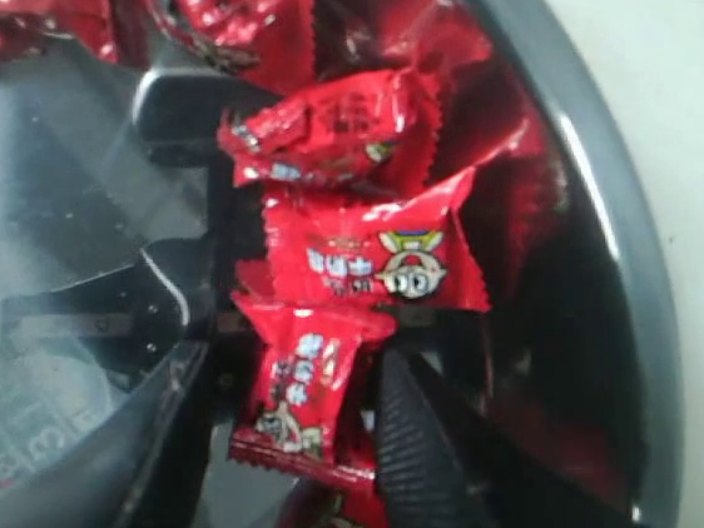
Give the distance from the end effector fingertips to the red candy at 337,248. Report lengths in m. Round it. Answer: That's about 0.03 m.
